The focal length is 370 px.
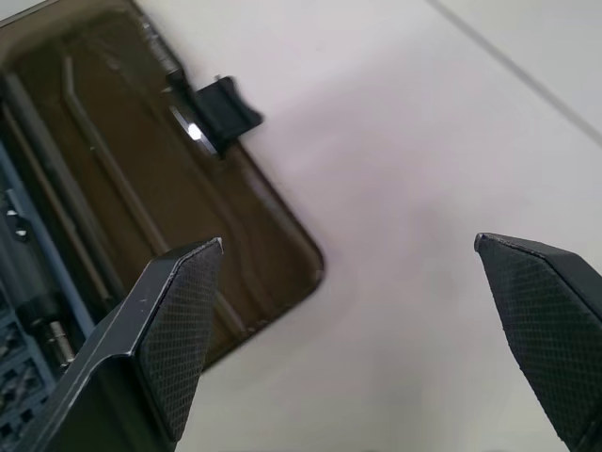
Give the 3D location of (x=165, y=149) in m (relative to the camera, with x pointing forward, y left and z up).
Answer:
(0.178, 0.063, 0.037)

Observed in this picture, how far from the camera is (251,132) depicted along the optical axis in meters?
0.184

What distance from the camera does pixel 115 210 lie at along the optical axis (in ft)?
0.554

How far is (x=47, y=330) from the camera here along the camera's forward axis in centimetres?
14.6

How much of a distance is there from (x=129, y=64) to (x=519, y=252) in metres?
0.198

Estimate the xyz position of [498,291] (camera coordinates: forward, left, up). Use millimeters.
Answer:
(92, -51, -16)

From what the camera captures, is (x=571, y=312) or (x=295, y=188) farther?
(x=295, y=188)

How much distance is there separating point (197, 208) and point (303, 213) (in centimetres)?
4.8

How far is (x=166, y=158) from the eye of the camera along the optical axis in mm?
177

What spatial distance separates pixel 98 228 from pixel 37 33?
0.124 m

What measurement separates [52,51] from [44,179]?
76 millimetres

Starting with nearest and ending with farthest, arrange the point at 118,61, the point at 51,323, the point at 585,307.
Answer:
1. the point at 585,307
2. the point at 51,323
3. the point at 118,61

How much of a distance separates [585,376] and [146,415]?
75 mm

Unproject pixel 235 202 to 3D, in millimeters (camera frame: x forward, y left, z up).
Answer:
(168, 27, 10)

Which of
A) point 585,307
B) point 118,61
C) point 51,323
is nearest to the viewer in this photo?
point 585,307

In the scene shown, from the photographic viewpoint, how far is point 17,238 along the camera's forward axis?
15.6 centimetres

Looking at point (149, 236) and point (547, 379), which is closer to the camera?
point (547, 379)

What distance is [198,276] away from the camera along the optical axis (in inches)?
3.34

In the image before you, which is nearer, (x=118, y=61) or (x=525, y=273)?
(x=525, y=273)

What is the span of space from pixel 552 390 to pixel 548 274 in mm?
22

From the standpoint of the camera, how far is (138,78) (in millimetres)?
190

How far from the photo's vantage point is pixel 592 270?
70 millimetres

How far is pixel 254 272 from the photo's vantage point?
0.511 ft
